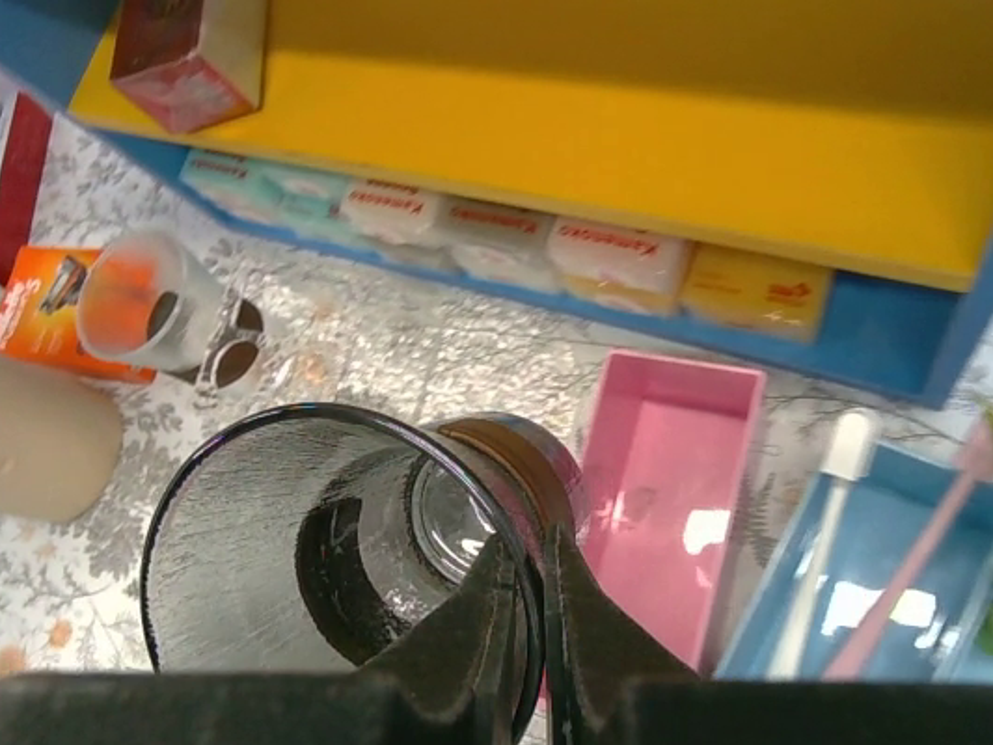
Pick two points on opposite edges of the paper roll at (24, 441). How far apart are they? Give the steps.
Real span ≈ 10.4 cm
Endpoints: (13, 513), (36, 366)
Span in pixels = √((36 - 13)² + (513 - 366)²) = 149 px
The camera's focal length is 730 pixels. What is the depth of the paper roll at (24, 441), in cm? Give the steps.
Depth = focal length · real span / span in pixels = 730 · 10.4 / 149 = 51.0 cm
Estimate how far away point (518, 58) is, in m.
0.321
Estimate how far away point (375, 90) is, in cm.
34.6
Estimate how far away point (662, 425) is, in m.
0.404
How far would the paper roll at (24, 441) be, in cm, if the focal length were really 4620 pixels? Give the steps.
Depth = focal length · real span / span in pixels = 4620 · 10.4 / 149 = 322.5 cm
